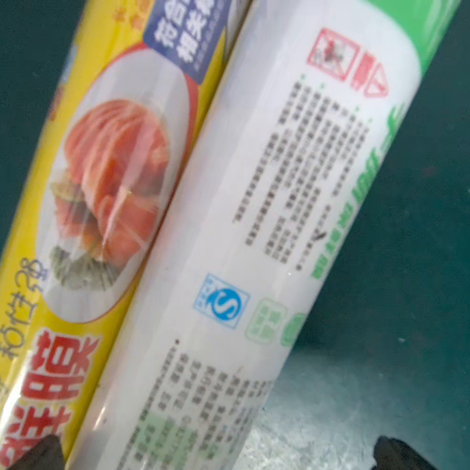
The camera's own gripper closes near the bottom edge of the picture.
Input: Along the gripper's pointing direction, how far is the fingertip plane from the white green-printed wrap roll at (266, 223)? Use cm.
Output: 0.8 centimetres
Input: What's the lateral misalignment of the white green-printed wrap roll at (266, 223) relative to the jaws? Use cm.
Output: 0.9 centimetres right
